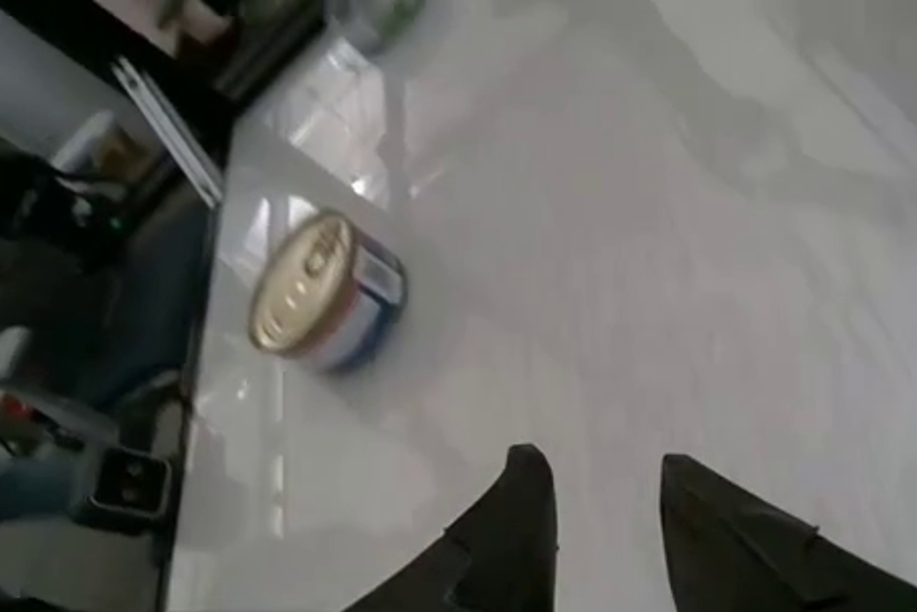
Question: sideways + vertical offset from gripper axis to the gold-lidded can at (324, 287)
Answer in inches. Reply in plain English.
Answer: To center the gold-lidded can at (324, 287) on the tool axis, the gripper moves 4.9in to the left and 0.9in down.

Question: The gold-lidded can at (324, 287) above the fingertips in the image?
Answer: Yes.

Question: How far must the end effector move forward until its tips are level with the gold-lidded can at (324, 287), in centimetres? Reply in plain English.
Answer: Depth-wise, along the approach, the gold-lidded can at (324, 287) lies in front of the fingers by 23.1cm.

